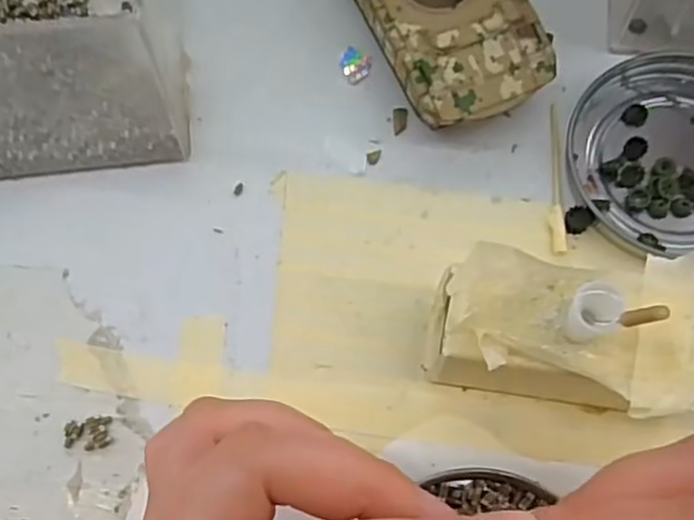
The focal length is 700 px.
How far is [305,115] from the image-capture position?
0.27 m

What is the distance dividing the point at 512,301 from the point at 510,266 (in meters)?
0.01

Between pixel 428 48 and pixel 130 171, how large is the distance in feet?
0.37

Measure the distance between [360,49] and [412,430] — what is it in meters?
0.15

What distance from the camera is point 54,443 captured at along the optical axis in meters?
0.22

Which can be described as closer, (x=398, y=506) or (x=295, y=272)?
(x=398, y=506)

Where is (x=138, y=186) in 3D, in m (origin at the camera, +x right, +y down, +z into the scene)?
(-0.075, -0.024, 0.260)

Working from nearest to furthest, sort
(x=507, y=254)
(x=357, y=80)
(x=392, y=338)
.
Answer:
(x=507, y=254) → (x=392, y=338) → (x=357, y=80)

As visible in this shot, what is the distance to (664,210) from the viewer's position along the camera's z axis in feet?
0.83

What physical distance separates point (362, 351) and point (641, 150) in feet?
0.41

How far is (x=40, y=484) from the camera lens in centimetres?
21.8

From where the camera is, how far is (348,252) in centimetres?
24.9

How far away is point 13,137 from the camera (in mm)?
254

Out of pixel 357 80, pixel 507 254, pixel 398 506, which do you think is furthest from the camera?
pixel 357 80

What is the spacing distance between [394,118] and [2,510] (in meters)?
0.19

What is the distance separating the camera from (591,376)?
7.77 inches

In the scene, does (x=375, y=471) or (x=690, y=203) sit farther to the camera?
(x=690, y=203)

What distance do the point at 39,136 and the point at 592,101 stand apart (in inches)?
7.89

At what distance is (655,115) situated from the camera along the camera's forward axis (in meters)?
0.27

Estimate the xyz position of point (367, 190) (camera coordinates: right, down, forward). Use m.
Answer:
(0.007, -0.023, 0.259)

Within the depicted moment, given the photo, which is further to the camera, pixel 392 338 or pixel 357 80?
pixel 357 80

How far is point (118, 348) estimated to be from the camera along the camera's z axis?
9.32 inches

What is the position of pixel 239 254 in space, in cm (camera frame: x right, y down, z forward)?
(-3.8, 0.0, 25.0)
